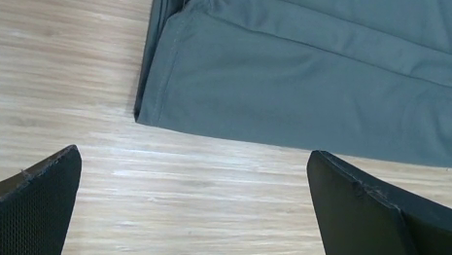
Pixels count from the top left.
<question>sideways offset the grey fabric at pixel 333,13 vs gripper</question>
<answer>It's 11.9 cm to the right.</answer>
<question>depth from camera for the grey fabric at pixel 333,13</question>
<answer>About 34.1 cm from the camera.</answer>
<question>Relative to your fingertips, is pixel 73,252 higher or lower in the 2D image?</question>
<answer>In the 2D image, pixel 73,252 appears lower than the fingertips.</answer>
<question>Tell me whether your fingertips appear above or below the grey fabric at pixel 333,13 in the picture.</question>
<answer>The fingertips appear below the grey fabric at pixel 333,13 in the picture.</answer>
